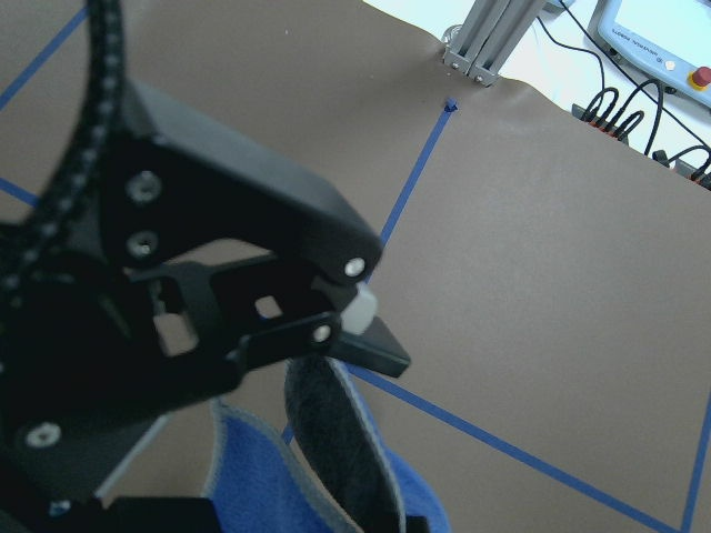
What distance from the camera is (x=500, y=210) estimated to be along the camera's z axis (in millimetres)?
573

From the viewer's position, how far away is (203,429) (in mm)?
451

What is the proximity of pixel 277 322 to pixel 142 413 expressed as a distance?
36 millimetres

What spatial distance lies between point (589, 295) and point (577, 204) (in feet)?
0.36

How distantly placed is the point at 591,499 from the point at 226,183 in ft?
1.75

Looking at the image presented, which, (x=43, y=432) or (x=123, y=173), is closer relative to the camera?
(x=123, y=173)

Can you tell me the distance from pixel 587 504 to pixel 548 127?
0.42 m

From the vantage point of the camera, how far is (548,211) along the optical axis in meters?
0.58

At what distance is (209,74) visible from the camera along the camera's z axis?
55.6 centimetres

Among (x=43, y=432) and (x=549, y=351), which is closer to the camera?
(x=43, y=432)

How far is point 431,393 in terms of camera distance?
1.633 feet

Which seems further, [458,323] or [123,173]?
[458,323]

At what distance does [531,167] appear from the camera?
1.962ft

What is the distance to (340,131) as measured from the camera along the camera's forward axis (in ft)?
1.86

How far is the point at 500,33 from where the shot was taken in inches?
21.58

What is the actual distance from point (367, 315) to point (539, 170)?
51.4 cm

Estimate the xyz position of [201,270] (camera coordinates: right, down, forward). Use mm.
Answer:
(-41, 1, 136)

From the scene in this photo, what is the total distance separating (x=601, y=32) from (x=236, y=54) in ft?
1.89

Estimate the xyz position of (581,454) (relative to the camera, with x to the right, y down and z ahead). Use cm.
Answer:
(22.2, 18.8, 50.7)

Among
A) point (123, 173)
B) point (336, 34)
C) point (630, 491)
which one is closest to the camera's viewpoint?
point (123, 173)

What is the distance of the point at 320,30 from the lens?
60.1 centimetres

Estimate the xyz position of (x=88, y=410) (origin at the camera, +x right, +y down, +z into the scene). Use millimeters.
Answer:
(-55, 30, 106)

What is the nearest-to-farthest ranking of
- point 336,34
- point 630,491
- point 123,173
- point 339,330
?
1. point 123,173
2. point 339,330
3. point 630,491
4. point 336,34
